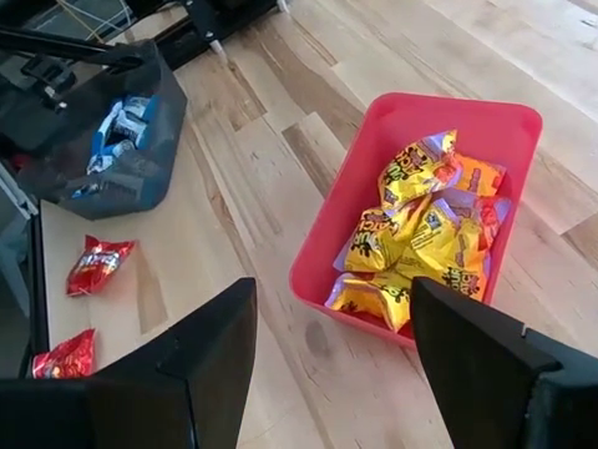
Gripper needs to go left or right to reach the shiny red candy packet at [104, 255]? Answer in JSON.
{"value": "left"}

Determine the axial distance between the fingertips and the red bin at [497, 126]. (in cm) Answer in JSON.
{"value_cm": 21.3}

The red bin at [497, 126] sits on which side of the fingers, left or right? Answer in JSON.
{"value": "right"}

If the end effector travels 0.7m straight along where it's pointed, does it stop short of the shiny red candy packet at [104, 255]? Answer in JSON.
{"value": false}

